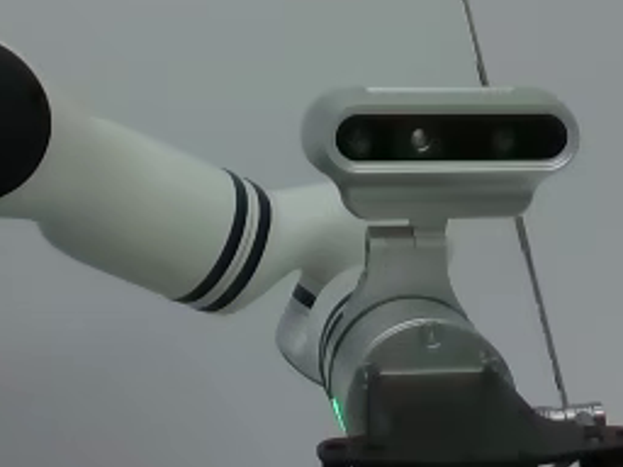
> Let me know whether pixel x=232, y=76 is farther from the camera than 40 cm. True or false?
true
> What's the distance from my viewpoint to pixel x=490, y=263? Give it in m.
Close to 0.896 m.
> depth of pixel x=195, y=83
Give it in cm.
87.4 cm or so.
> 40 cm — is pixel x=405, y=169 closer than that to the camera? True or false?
false
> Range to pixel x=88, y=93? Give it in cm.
Depth: 87.2 cm.
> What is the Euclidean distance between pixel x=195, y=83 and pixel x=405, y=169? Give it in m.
Around 0.376 m, point to point.
